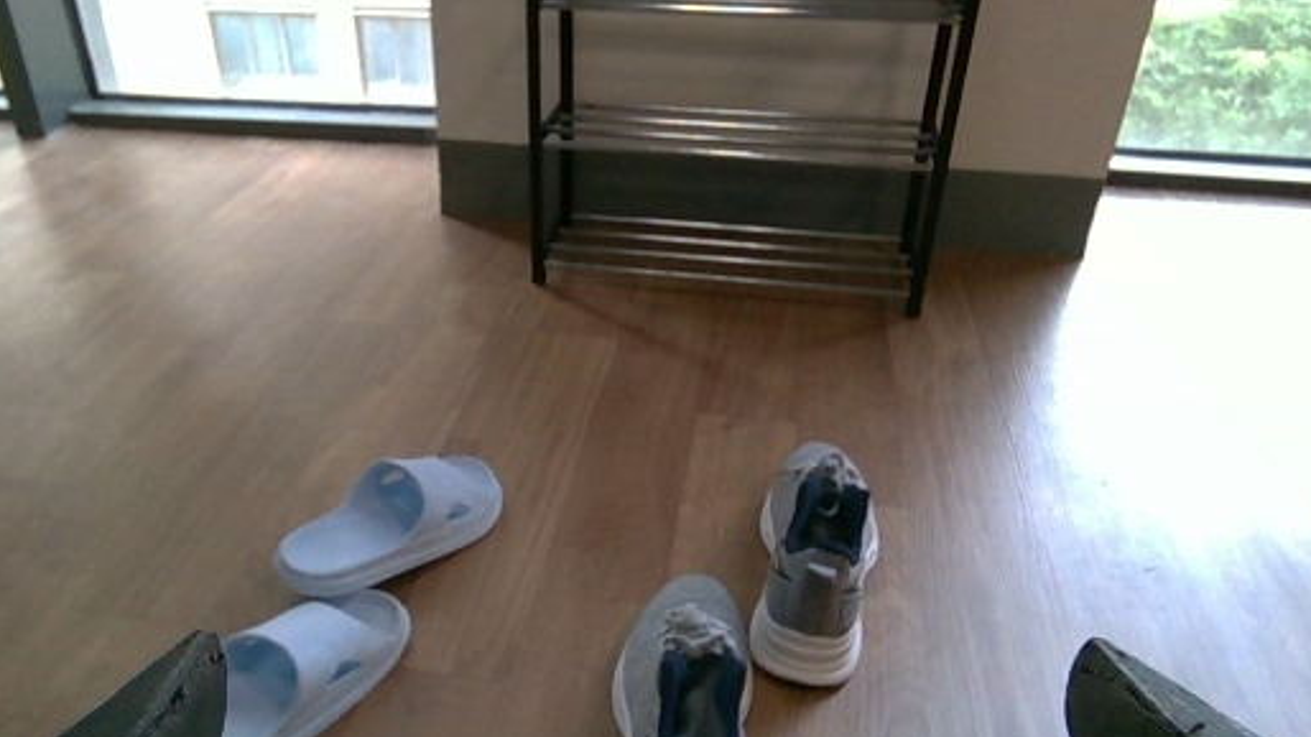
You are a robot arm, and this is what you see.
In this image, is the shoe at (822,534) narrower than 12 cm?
yes
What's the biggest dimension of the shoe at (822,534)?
I'd say 18.0 cm.
